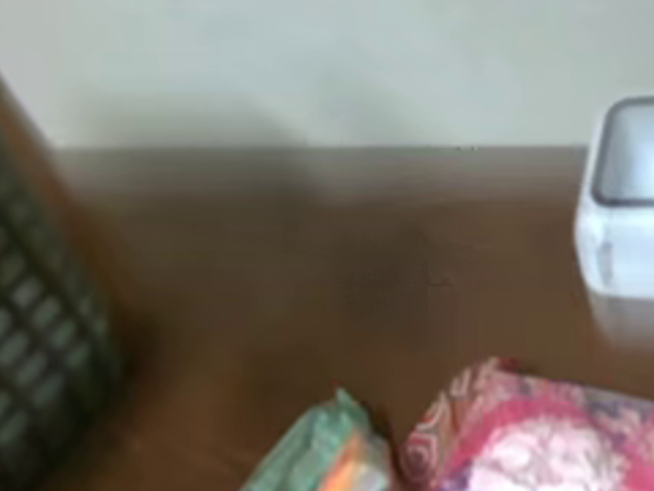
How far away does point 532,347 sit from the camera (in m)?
0.567

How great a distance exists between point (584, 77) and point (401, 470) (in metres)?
0.326

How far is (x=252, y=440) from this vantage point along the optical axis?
2.040 ft

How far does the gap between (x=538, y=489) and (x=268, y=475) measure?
186 millimetres

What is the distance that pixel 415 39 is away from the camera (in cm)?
70.4

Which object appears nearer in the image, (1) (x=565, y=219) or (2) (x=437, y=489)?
(2) (x=437, y=489)

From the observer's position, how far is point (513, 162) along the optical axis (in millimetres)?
730

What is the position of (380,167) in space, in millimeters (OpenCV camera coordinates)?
(51, -70, 812)

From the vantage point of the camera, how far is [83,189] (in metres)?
1.042

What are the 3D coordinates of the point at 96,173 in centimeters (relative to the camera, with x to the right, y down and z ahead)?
(-25.3, -8.1, 105.7)

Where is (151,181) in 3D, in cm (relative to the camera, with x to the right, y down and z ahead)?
(-18.1, -6.7, 98.8)

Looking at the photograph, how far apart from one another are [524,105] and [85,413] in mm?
409

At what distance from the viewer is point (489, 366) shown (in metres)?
0.523

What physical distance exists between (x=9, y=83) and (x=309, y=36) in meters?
0.451

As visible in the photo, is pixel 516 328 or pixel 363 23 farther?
pixel 363 23

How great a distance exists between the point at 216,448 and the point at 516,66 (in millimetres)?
357

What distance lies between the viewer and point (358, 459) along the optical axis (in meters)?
0.481

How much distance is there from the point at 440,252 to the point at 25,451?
1.079 ft

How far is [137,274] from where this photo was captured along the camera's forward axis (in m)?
0.851

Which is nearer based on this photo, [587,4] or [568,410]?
[568,410]

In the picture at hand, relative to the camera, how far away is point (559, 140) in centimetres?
69.8

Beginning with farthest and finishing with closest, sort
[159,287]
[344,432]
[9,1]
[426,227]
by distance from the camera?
1. [9,1]
2. [159,287]
3. [426,227]
4. [344,432]

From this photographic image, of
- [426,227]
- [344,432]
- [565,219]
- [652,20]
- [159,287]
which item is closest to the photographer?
[344,432]
